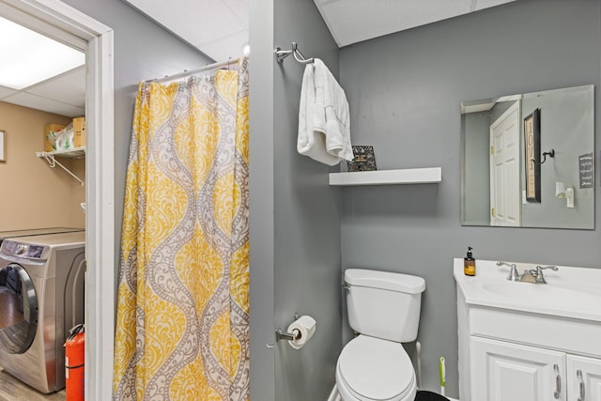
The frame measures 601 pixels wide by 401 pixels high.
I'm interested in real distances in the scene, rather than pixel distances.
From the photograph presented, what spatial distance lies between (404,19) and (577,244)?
161cm

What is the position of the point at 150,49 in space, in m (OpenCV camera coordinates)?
(-0.89, -0.90, 1.64)

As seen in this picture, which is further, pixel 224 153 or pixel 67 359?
pixel 67 359

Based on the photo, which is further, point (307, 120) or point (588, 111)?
point (588, 111)

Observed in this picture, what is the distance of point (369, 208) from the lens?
1.94 m

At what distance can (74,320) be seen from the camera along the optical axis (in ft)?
6.16

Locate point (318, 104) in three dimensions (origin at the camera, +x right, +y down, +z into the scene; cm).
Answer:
(8, -41, 118)

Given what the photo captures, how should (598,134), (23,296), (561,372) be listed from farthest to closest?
(23,296) → (598,134) → (561,372)

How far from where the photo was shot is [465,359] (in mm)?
1403

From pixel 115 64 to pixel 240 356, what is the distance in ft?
5.16

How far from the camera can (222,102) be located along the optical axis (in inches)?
52.7

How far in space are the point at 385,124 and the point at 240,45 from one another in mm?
1132

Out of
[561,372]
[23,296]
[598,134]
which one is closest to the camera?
[561,372]

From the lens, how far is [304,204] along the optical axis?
4.71ft

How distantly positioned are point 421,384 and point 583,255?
119 cm

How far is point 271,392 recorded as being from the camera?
3.65 ft

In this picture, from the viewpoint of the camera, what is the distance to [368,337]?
1.71 m

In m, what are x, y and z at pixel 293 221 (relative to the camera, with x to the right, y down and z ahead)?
(-0.03, 0.10, 1.30)

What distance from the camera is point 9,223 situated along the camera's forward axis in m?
2.44

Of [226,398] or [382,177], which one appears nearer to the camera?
[226,398]

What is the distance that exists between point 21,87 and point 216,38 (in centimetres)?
175

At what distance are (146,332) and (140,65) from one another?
1458 millimetres

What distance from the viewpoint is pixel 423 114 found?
1803 millimetres
